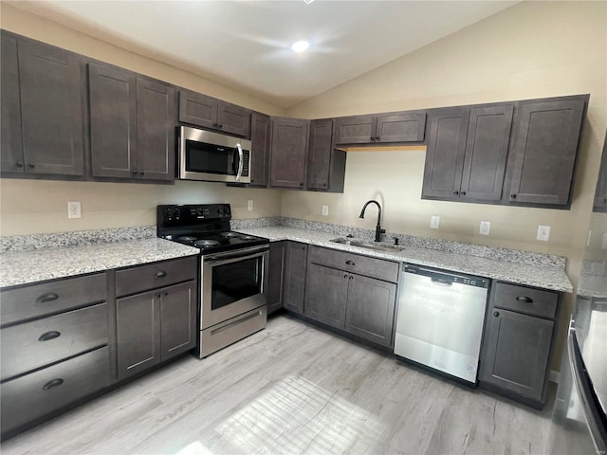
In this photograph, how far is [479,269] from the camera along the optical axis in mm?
2209

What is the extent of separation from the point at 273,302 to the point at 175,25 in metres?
2.62

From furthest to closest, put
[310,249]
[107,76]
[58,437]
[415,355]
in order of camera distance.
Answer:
1. [310,249]
2. [415,355]
3. [107,76]
4. [58,437]

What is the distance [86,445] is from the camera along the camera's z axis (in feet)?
5.34

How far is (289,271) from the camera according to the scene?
3.27 m

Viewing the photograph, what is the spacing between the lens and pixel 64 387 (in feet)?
5.72

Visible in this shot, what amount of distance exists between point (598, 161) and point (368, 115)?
1814mm

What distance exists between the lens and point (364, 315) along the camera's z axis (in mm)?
2771

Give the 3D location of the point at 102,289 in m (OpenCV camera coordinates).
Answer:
(-1.26, 0.39, 1.85)

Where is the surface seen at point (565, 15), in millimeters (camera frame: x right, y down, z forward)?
(1997, -1614, 2250)

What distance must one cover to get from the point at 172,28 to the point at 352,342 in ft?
10.1

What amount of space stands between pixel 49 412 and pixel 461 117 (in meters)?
3.49

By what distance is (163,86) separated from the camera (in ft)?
7.61

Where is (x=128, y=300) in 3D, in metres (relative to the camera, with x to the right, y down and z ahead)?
(-1.18, 0.49, 1.99)

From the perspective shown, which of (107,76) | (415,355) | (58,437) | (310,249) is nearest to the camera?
(58,437)

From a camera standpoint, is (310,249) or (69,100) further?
(310,249)

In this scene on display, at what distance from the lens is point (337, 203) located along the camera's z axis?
3580 mm

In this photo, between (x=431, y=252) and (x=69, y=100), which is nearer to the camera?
(x=69, y=100)

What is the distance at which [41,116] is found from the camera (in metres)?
1.76

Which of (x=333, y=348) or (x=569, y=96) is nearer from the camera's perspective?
(x=569, y=96)

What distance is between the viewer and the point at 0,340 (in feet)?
4.90

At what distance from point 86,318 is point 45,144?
1.09 metres

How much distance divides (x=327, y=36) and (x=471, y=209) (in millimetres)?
1986
